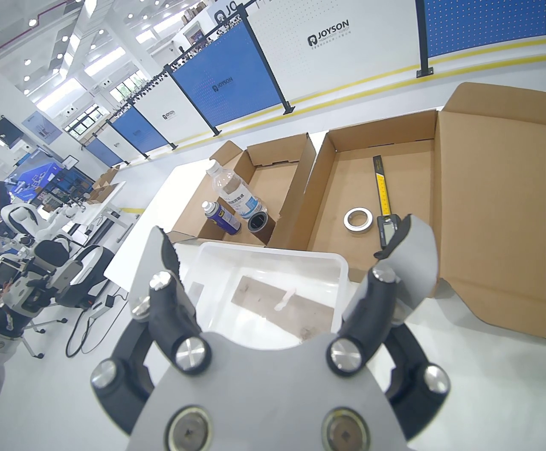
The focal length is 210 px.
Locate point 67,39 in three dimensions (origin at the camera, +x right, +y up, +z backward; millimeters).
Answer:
(-4072, 3549, -3486)

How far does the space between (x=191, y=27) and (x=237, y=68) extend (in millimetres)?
1133

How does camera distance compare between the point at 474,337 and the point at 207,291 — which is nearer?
the point at 474,337

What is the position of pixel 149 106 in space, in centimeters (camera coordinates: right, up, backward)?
(-234.3, 211.8, -377.5)

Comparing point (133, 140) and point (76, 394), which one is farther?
point (133, 140)

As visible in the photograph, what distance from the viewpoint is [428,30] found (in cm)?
150.6

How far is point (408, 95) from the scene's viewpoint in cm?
168.7

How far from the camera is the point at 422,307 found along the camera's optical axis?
264 mm

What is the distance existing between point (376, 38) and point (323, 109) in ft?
2.440

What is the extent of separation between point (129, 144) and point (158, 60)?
2.164 m

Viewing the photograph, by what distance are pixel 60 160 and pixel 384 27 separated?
6.973 meters

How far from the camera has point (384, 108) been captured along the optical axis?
5.734 ft

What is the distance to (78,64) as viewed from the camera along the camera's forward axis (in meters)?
4.290

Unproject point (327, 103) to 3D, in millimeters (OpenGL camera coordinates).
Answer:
(620, 1268, -2235)

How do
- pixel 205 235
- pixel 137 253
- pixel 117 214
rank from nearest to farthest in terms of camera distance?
pixel 205 235 < pixel 137 253 < pixel 117 214

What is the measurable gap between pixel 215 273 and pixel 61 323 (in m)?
3.565

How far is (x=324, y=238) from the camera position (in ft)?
1.302

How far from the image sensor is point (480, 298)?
0.192 metres

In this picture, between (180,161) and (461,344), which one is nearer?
(461,344)

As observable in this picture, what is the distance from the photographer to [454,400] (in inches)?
7.92

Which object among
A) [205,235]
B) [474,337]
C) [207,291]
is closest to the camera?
[474,337]

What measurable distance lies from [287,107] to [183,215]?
2.394 metres

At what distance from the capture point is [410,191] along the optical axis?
1.177 ft
